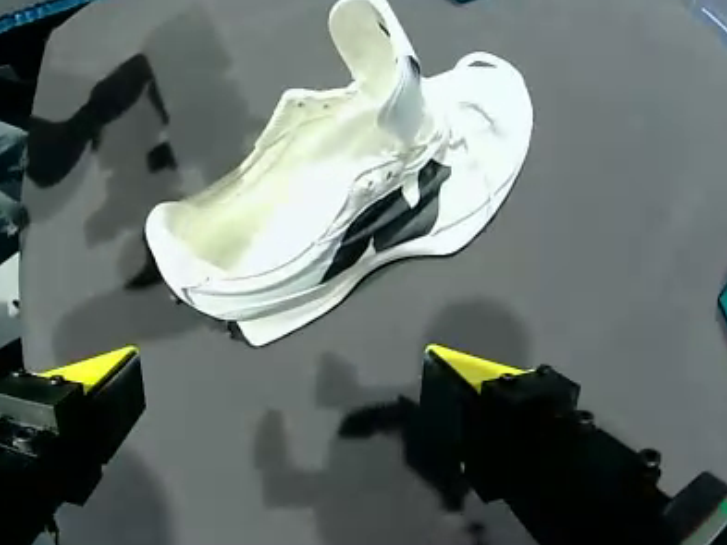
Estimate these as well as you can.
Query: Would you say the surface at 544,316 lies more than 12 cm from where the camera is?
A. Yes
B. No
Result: A.
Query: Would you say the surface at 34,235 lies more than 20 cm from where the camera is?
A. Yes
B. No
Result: A.
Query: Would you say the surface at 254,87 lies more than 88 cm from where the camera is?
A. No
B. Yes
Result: A.
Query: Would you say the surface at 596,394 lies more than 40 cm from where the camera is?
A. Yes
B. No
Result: B.
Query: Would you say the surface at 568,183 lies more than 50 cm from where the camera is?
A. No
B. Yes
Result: A.
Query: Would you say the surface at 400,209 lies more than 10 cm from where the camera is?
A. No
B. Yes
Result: B.
